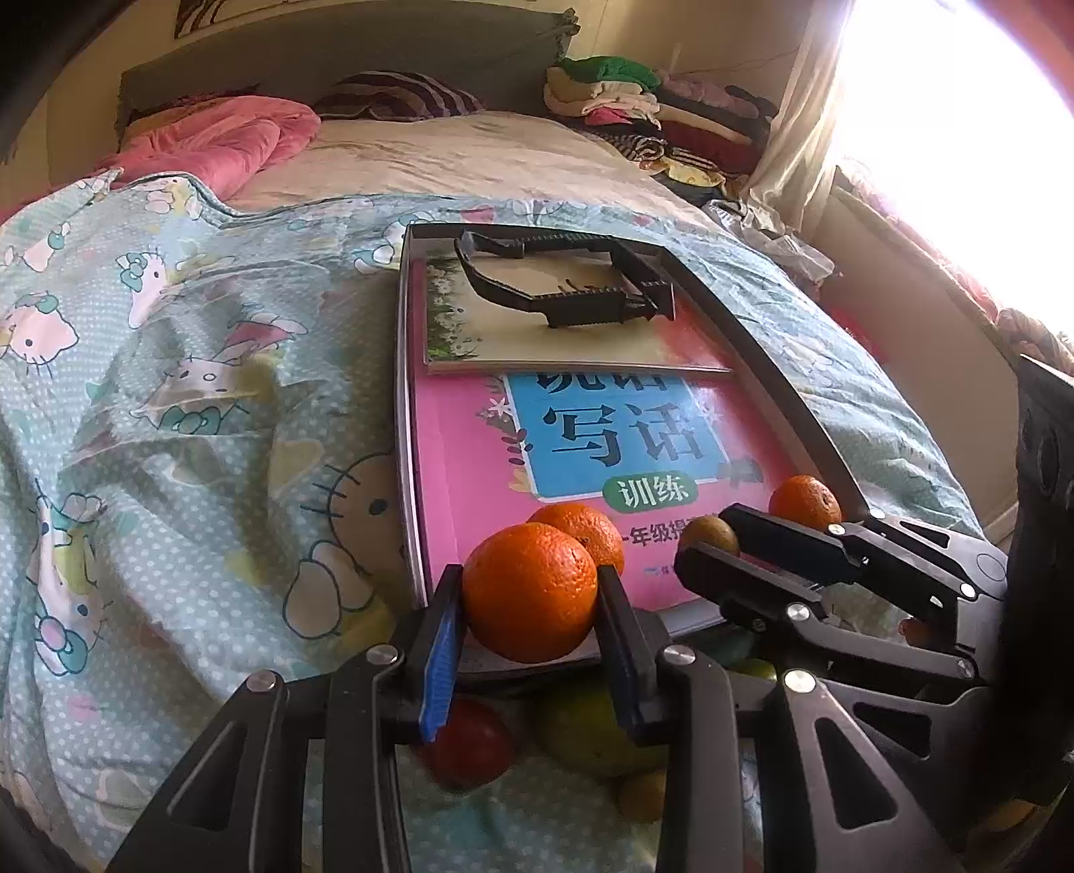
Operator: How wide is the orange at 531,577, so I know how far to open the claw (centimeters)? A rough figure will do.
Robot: 4
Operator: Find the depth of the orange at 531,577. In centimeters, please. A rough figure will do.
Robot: 10
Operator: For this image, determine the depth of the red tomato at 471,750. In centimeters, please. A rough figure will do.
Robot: 10
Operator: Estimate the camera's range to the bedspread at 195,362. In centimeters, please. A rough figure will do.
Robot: 18
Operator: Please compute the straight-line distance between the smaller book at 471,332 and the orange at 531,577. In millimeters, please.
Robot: 165
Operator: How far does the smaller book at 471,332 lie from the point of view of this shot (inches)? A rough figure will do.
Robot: 9
